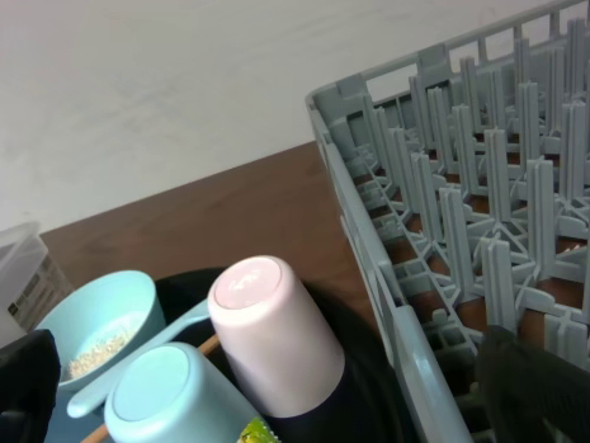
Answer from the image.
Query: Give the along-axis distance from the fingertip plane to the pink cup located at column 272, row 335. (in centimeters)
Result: around 11.3 centimeters
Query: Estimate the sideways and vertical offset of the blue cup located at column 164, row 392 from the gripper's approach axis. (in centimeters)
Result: 5.1 centimeters left, 9.3 centimeters down
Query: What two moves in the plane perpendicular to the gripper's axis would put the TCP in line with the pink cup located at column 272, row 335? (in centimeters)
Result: 0.2 centimeters right, 9.0 centimeters down
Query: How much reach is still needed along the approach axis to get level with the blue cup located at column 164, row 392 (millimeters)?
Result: around 74 millimeters
